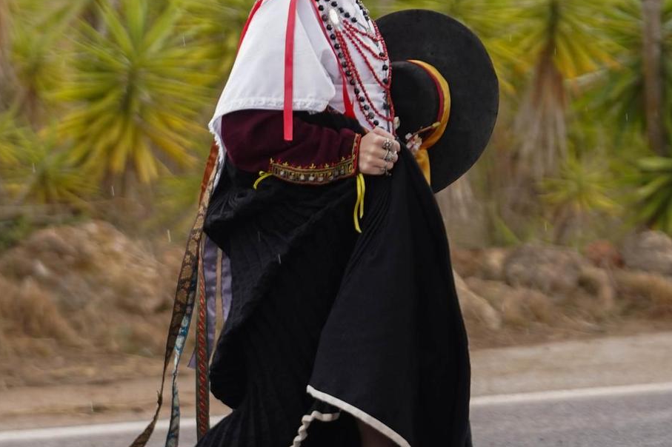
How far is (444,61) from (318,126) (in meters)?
0.65

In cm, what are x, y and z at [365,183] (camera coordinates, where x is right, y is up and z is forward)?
(7, 9, 844)

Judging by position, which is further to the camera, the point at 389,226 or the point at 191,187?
the point at 191,187

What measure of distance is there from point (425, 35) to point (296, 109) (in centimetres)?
68

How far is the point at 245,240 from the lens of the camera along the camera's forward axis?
8.61 metres

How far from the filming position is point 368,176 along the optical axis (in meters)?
8.41

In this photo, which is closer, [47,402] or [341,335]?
[341,335]

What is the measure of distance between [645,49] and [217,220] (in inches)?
449

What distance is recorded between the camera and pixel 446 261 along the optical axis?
27.6 feet

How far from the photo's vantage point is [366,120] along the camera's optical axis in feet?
28.1

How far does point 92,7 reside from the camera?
781 inches

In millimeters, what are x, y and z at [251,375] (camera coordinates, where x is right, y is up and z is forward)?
(-200, -360, 8498)

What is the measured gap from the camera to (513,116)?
20004 mm

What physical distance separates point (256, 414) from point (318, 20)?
95 cm

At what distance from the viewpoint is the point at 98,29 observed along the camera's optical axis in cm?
1966

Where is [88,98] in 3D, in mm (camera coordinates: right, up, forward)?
(-1206, 612, 17496)

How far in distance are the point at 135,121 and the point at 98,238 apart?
646mm

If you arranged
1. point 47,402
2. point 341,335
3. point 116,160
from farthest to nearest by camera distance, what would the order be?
point 116,160, point 47,402, point 341,335

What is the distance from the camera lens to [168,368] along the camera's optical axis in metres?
9.35

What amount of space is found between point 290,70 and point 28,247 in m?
8.60

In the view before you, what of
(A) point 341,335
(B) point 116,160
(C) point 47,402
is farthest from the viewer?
(B) point 116,160

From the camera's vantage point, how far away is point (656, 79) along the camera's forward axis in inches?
780

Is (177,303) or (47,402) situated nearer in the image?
(177,303)
